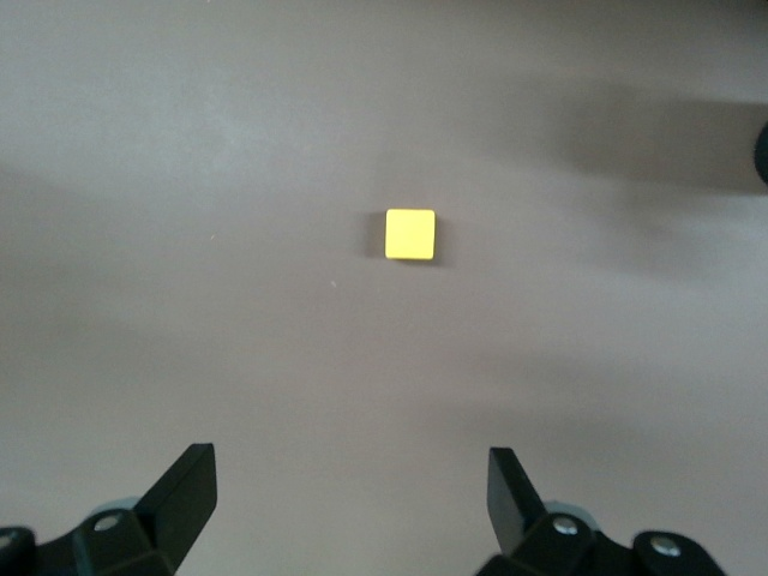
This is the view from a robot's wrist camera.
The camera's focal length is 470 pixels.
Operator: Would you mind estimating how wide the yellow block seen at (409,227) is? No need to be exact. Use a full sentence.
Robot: The breadth of the yellow block seen at (409,227) is about 5 cm.
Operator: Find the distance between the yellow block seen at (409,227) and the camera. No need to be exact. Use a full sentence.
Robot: Along the camera's viewing axis, the yellow block seen at (409,227) is 48 cm out.
